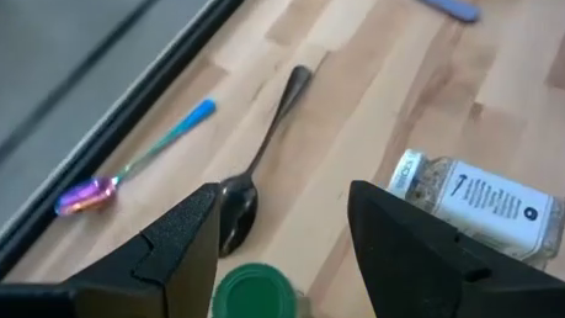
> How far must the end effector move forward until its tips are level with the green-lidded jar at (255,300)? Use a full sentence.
The remaining forward travel before the fingers are even with the green-lidded jar at (255,300) is 6.8 cm.
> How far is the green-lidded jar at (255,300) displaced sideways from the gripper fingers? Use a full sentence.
The sideways correction needed to align the end effector with the green-lidded jar at (255,300) is 0.7 cm left.
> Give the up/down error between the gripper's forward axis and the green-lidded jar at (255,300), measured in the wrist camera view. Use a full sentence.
Seen from the wrist camera, the green-lidded jar at (255,300) sits off the gripper axis vertically, at 9.9 cm down.
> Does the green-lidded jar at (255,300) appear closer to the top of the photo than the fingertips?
No.
